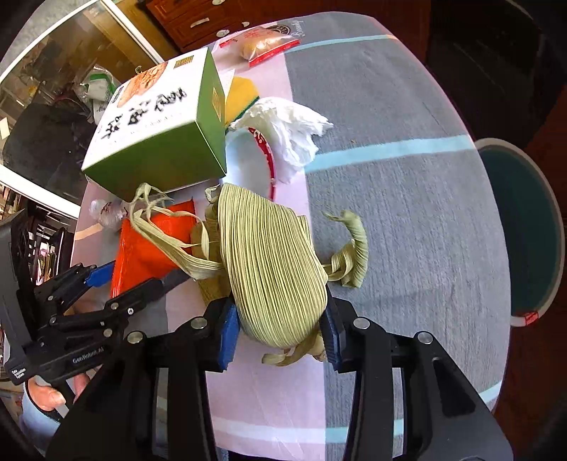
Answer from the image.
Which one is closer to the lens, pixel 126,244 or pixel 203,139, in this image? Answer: pixel 203,139
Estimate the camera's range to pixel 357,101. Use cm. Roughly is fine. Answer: 17 cm
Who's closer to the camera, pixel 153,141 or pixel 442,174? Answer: pixel 153,141
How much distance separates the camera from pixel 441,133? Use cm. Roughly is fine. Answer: 14 cm
